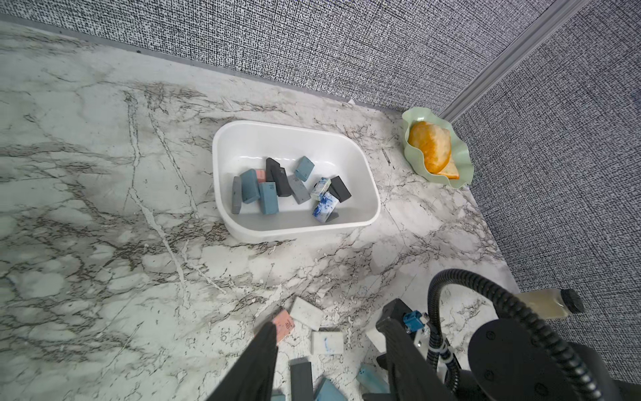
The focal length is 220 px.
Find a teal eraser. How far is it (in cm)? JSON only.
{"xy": [248, 177], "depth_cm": 32.6}
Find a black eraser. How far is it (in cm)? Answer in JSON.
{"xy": [339, 191], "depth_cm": 40.1}
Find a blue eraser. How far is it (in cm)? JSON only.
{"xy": [268, 187], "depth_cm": 32.4}
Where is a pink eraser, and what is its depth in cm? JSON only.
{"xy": [283, 322], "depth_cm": 27.8}
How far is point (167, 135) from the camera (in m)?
0.317
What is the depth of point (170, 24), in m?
0.369
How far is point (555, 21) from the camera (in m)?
0.533
